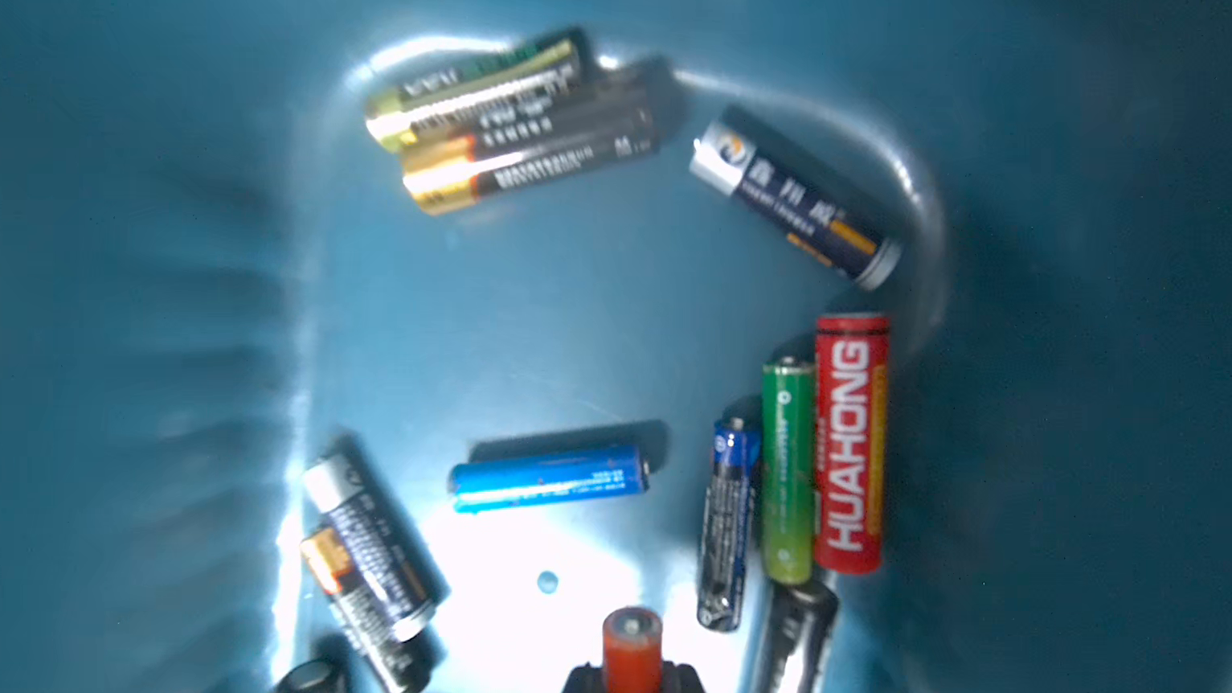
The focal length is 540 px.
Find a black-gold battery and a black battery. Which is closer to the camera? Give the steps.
Black-gold battery: at (531, 71), depth ≈ 9.8 cm
Black battery: at (338, 484), depth ≈ 11.9 cm
Depths: 9.8 < 11.9
Answer: black-gold battery
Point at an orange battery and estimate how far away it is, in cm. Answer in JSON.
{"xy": [632, 628], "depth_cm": 8.7}
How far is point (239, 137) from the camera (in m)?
0.097
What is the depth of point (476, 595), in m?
0.128
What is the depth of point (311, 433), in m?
0.124
